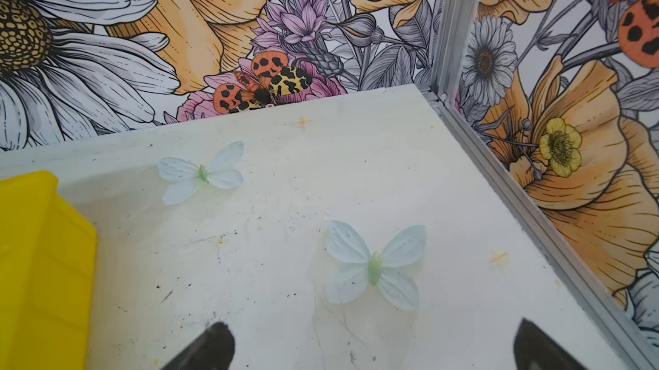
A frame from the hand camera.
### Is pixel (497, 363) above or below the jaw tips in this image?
below

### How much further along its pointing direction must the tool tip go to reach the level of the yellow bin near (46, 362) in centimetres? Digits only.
5.3

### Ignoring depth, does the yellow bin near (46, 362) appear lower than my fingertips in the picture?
yes

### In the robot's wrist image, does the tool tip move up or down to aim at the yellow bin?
down

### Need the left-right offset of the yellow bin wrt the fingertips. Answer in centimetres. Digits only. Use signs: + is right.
-20.9

